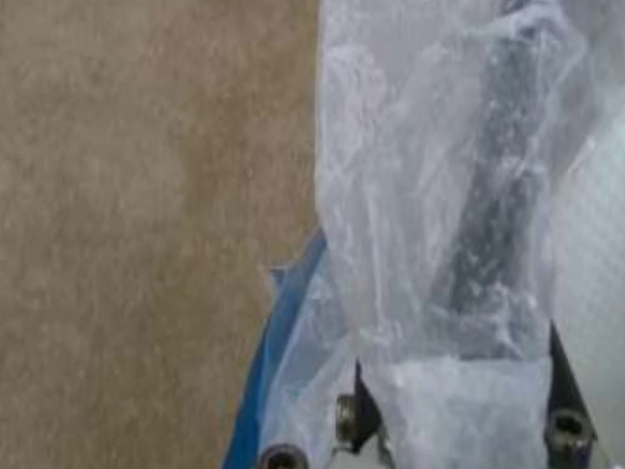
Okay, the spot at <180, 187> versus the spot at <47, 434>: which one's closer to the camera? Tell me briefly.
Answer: Going with the spot at <47, 434>.
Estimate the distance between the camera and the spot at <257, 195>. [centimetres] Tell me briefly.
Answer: Close to 50 cm.
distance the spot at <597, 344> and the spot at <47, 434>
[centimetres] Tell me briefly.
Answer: Approximately 37 cm.
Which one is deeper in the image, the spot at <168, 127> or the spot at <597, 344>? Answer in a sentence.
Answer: The more distant is the spot at <168, 127>.
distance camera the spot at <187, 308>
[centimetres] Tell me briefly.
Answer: 45 cm from the camera.
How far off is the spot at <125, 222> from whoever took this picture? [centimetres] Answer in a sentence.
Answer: I'd say 49 cm.
